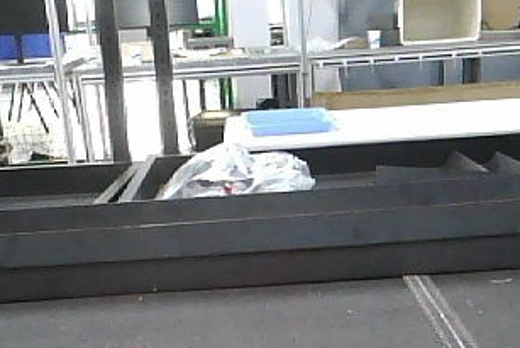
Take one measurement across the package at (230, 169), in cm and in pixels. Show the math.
Actual size ~ 25.1 cm
Endpoints: (177, 172), (305, 165)
Apparent size = sqrt((305 - 177)**2 + (172 - 165)**2) = 128 px
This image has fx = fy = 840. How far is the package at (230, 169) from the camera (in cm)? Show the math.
Depth = focal length * actual size / apparent size = 840 * 25.1 / 128 = 164.7 cm
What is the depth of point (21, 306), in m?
0.91
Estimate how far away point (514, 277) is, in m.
0.89
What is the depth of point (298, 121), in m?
2.13
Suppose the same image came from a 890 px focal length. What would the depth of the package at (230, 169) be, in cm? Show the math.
Depth = focal length * actual size / apparent size = 890 * 25.1 / 128 = 174.5 cm
